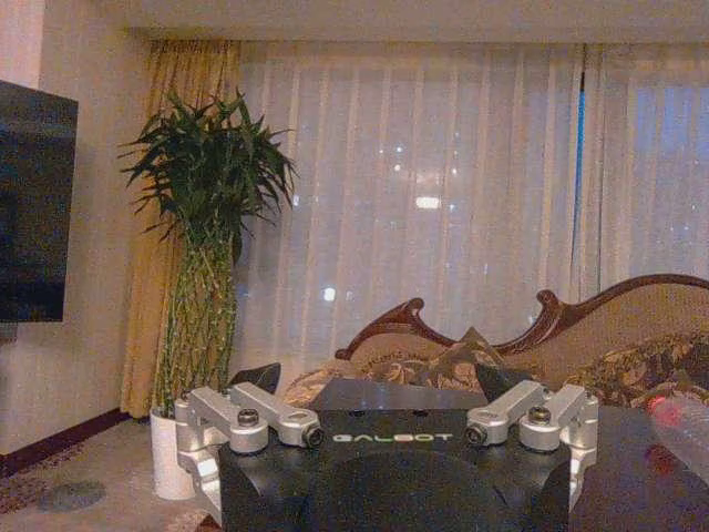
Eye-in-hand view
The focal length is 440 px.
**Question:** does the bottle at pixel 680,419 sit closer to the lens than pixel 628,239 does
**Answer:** yes

